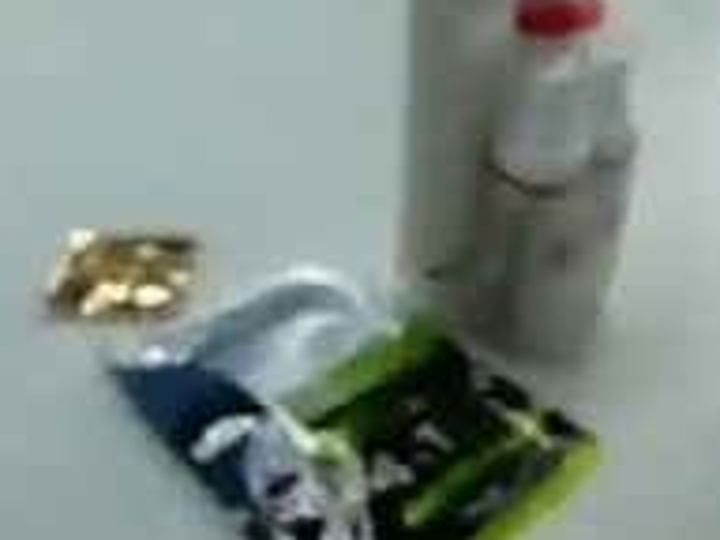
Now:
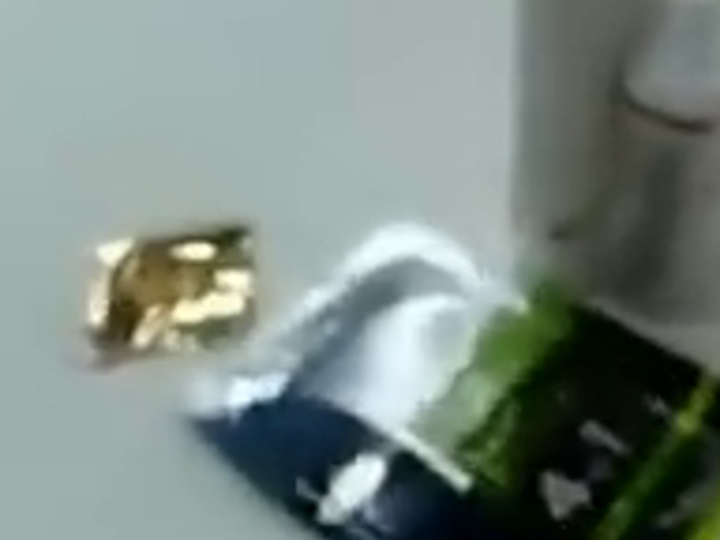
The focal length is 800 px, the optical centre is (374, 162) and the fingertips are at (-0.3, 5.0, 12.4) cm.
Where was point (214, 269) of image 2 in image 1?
[158, 267]
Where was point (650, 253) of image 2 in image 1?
[506, 299]
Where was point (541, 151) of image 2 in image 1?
[422, 203]
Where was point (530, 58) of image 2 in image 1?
[414, 124]
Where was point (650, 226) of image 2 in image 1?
[507, 276]
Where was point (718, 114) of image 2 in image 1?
[564, 185]
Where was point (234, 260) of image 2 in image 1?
[177, 264]
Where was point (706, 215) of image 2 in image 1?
[559, 274]
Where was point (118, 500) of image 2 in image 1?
[39, 421]
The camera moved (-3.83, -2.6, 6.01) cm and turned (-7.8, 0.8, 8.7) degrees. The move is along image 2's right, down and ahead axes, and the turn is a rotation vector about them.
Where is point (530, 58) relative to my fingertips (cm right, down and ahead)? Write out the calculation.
Same point in image 1: (414, 124)
Lens distortion: small
Without the rotation = (414, 124) rotated by (7.8, -0.8, -8.7) degrees = (389, 9)
Disparity in x = 389 - 530 = -141 px
Pixels from centre = 389 - 374 = 15 px
Depth = (focal length * move right - pixels from centre * move ahead) / disparity = (800 * (-3.83) - 15 * 6.01) / (-141) = (-3064 - 90.15) / (-141) = -3154.15 / (-141) = 22.4 cm
Right of the camera = (x - centre x) * depth / focal length = (530 - 374) * 22.4 / 800 = 4.4 cm
Down from the camera = (y - centre y) * depth / focal length = (58 - 162) * 22.4 / 800 = -2.9 cm
From the fingertips = (right, down, depth) - fingertips = (4.4, -2.9, 22.4) - (-0.3, 5.0, 12.4) = (4.7, -7.9, 10.0) cm
If I closed now, would that point be between the fingertips? no
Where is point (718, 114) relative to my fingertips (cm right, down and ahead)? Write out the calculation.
Same point in image 1: (564, 185)
Lens distortion: too large to triangulate
Depth ~ 20.8 cm
Right of the camera ~ 9.6 cm
Down from the camera ~ -1.3 cm
From the fingertips = (right, down, depth) - fingertips = (9.6, -1.3, 20.8) - (-0.3, 5.0, 12.4) = (9.9, -6.3, 8.4) cm
If I closed now, would that point be between the fingertips? no
